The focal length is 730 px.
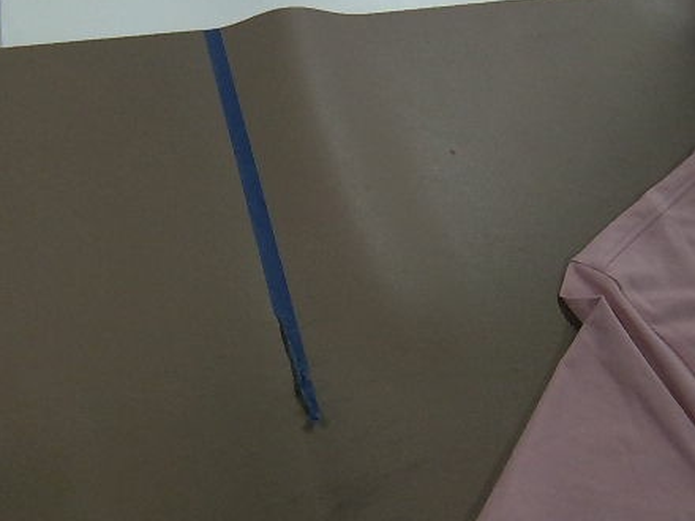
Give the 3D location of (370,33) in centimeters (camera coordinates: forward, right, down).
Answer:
(46.9, 1.5, -14.5)

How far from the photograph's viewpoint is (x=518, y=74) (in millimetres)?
472

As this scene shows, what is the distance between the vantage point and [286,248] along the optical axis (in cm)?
38.2

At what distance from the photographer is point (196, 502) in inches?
12.37

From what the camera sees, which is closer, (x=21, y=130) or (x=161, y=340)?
(x=161, y=340)

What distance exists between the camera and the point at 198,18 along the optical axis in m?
0.593

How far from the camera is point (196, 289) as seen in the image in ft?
1.189

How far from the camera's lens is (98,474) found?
0.313 meters

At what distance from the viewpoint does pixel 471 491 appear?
33.7cm

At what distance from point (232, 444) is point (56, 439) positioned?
7.7 cm

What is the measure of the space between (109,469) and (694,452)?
0.274m

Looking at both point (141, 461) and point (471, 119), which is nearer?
point (141, 461)

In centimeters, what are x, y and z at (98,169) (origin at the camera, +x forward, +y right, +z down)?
(38.7, -13.3, -4.9)

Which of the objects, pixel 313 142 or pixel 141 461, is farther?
pixel 313 142

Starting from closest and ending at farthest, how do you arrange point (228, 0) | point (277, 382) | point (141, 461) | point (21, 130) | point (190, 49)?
point (141, 461) < point (277, 382) < point (21, 130) < point (190, 49) < point (228, 0)

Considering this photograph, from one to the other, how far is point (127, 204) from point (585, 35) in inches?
12.81

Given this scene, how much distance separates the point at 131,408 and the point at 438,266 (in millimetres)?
171

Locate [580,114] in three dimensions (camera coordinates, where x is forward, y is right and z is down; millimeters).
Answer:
(463, 145, -91)

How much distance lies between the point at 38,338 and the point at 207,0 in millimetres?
369

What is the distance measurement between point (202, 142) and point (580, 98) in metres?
0.240

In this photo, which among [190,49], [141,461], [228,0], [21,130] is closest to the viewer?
[141,461]

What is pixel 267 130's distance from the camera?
418 mm

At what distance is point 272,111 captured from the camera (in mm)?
426
